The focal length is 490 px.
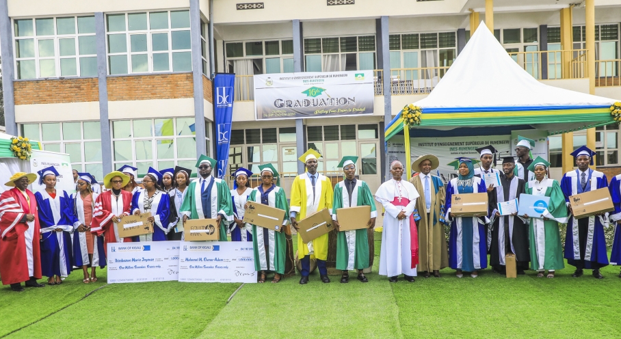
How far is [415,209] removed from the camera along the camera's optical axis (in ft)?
24.4

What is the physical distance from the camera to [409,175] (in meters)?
8.90

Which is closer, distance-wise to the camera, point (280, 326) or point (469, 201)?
point (280, 326)

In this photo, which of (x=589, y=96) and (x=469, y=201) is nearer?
(x=469, y=201)

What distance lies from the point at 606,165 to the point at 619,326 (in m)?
15.2

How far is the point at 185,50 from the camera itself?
15.3 meters

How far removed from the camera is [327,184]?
760 cm

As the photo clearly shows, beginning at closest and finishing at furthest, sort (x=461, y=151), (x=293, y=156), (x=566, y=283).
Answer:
(x=566, y=283)
(x=461, y=151)
(x=293, y=156)

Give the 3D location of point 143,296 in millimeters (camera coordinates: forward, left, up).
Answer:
(6854, 2290, -1748)

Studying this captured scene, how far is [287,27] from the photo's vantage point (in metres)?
18.4

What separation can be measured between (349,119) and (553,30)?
8180 millimetres

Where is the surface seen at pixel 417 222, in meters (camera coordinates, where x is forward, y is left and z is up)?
(7.51, -1.63, -0.81)

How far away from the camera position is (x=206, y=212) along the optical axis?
773 centimetres

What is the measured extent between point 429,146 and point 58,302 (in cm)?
764

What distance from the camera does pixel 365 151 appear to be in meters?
18.9

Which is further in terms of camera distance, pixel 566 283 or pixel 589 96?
pixel 589 96

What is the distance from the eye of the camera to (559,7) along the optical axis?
1611 centimetres

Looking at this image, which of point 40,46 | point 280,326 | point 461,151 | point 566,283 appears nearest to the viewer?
point 280,326

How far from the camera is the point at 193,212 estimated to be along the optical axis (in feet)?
25.3

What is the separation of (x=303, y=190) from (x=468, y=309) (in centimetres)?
298

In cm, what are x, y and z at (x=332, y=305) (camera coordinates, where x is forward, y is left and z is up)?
(612, -27, -168)

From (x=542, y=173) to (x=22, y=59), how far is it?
15574 millimetres

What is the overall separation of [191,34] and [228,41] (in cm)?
366
